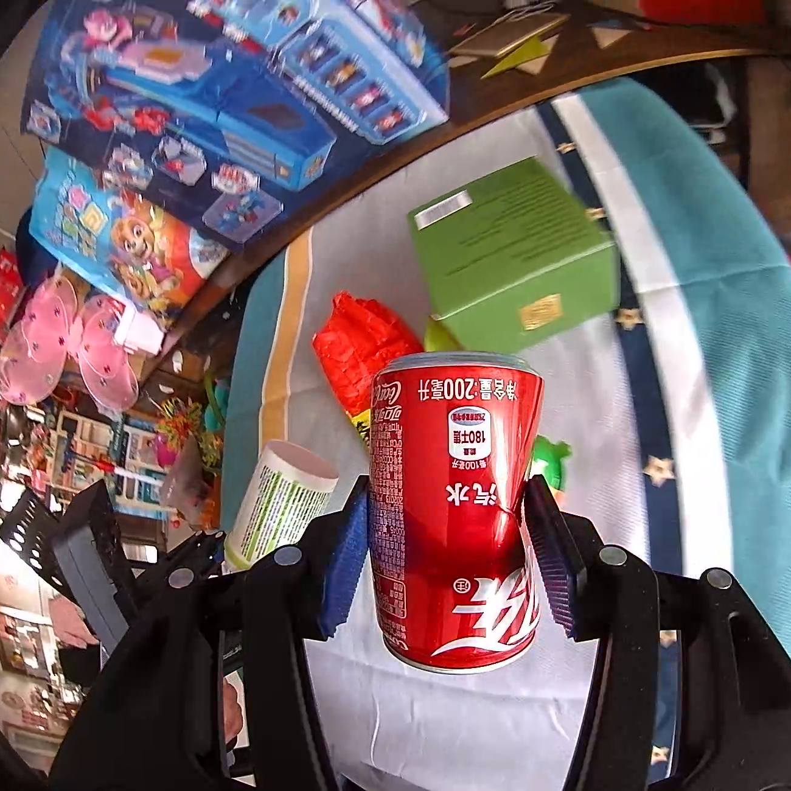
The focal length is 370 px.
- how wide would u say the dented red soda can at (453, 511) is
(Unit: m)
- About 0.043 metres, judging by the image.
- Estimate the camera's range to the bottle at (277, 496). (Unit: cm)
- 18.5 centimetres from the camera.
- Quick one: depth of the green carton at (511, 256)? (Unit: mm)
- 179 millimetres.
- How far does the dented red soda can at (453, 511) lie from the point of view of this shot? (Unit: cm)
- That's 9.4 centimetres.
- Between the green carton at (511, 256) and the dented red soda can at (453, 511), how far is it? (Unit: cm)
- Just about 13.5 centimetres.
